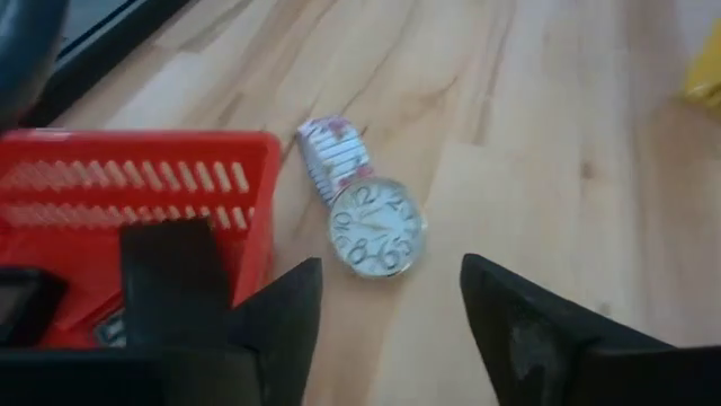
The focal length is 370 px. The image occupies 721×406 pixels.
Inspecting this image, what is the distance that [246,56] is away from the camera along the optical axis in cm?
24.8

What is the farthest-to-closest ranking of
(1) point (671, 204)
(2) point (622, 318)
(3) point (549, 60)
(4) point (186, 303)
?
(3) point (549, 60) > (1) point (671, 204) > (2) point (622, 318) > (4) point (186, 303)

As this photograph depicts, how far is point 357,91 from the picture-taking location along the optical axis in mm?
225

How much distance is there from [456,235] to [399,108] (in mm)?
88

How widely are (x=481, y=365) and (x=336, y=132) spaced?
0.356 ft

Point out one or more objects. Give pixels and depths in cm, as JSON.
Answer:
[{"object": "wristwatch", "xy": [377, 226], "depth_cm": 14.7}, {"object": "bench", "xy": [541, 147], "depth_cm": 19.5}, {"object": "red basket", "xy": [135, 214], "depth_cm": 15.4}]

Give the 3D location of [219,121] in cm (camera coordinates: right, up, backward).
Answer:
(-8.5, 5.0, -21.5)

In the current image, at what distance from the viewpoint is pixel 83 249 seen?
0.16m

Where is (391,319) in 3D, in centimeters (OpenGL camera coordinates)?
(1.2, -4.6, -14.8)

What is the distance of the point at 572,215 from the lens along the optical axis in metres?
0.17

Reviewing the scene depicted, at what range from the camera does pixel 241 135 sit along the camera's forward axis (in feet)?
0.41

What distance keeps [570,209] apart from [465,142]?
0.06m

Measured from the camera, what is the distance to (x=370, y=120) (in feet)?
0.69

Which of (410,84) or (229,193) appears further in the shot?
(410,84)

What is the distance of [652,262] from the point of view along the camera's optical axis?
0.16 metres

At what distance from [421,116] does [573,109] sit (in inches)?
3.49

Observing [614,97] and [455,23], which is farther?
[455,23]

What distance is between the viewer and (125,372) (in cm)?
3.5
